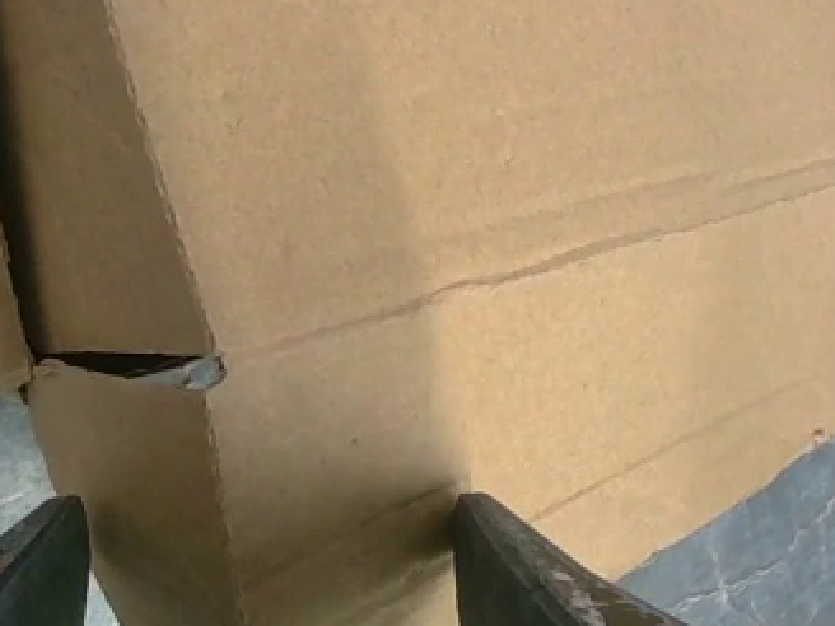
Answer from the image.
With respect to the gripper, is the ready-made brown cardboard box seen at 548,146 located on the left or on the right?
It's right for the ready-made brown cardboard box seen at 548,146.
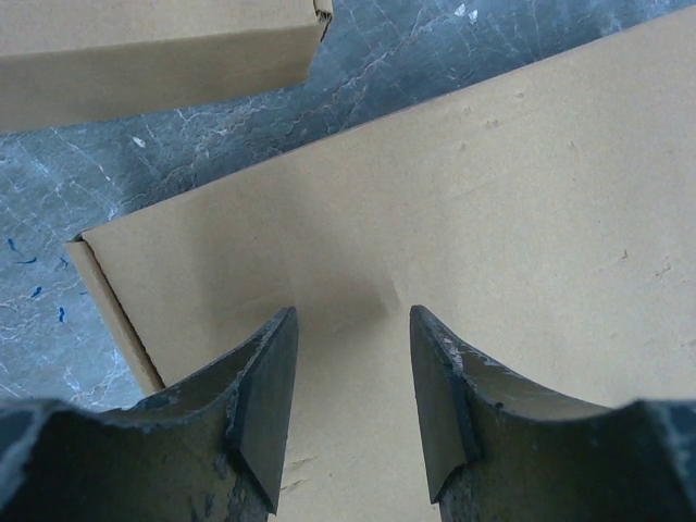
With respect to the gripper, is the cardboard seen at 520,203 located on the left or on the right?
It's right for the cardboard seen at 520,203.
